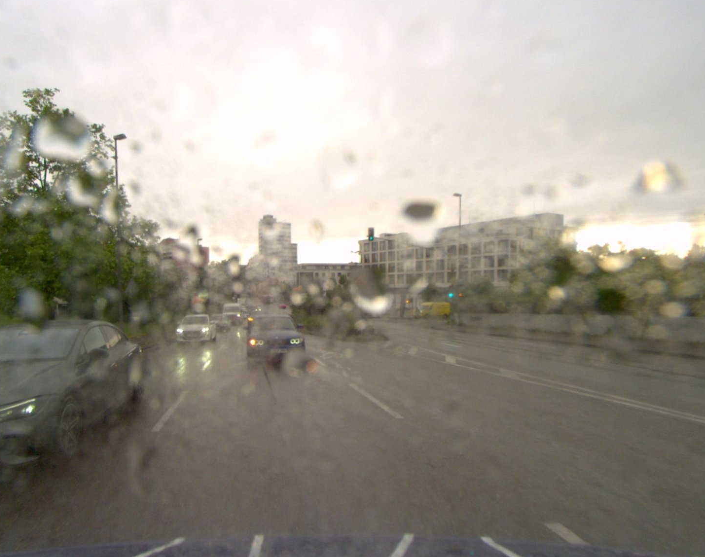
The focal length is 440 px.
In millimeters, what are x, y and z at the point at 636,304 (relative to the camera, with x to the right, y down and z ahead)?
(10794, 1174, 20425)

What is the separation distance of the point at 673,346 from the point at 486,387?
483 inches

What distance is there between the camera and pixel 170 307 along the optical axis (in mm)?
34755

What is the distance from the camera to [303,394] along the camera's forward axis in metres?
8.56

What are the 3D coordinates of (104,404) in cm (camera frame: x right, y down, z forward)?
(-329, 166, 520)

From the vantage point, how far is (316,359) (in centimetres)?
1463

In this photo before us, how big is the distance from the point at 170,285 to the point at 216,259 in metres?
36.6

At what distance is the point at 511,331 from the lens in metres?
29.3

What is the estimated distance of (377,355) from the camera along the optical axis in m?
15.4

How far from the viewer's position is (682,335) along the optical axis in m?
18.4

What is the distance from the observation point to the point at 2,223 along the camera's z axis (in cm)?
2397

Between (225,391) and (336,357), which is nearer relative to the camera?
(225,391)

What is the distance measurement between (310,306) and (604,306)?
1938 centimetres

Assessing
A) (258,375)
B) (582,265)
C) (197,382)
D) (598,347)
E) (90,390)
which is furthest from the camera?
(582,265)

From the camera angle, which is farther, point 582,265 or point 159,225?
point 582,265

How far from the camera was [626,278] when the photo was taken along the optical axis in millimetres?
21588

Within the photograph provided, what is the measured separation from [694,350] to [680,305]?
3613 mm

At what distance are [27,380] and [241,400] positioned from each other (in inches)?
161

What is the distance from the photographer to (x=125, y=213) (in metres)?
25.0

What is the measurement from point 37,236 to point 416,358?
75.6ft

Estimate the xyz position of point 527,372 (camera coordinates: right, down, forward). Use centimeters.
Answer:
(413, 240, 1207)

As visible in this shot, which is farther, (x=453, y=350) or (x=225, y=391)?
(x=453, y=350)

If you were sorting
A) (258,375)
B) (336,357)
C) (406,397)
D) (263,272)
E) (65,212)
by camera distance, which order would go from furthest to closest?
(263,272) → (65,212) → (336,357) → (258,375) → (406,397)
